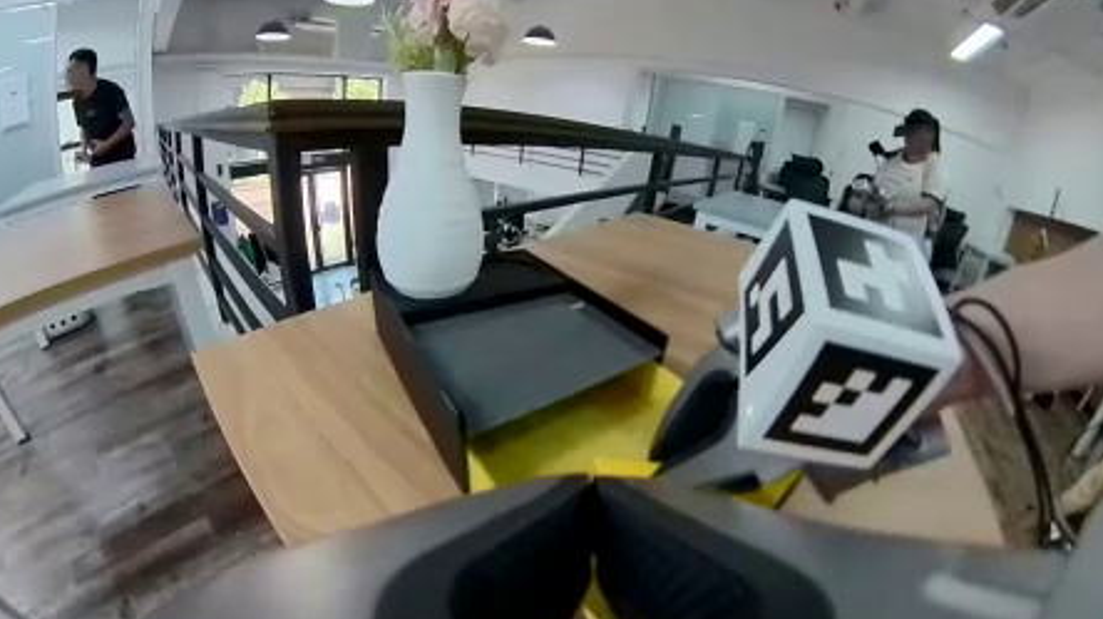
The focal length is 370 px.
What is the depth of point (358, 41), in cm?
503.9
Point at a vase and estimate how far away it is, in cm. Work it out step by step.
Location: (428, 234)
Opposite edges: (388, 185), (473, 185)
Apparent size = 473 − 388 = 85 px
Actual size ≈ 7.6 cm
Distance from the camera = focal length × actual size ÷ apparent size = 370 × 7.6 ÷ 85 = 33.1 cm
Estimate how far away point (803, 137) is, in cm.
483.4
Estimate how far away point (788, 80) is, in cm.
457.2
